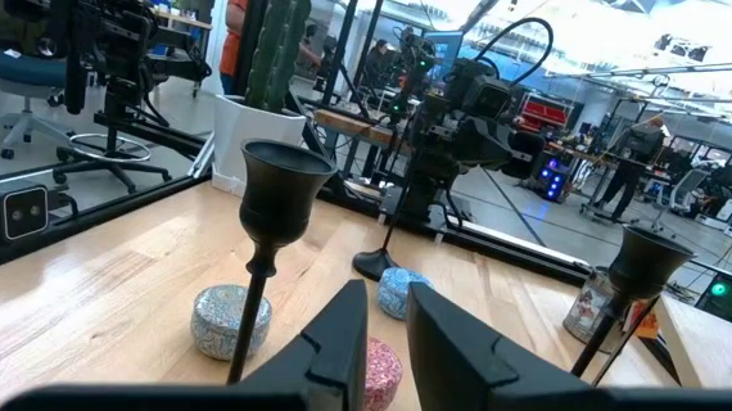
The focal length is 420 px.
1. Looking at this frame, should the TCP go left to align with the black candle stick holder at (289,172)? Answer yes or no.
yes
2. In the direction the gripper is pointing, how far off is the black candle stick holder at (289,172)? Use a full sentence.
The black candle stick holder at (289,172) lies ahead of the gripper tips, along the gripper axis, by 3.3 cm.
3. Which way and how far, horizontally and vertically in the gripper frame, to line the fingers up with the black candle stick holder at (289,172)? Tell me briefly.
It's 3.0 cm left and 2.6 cm up.
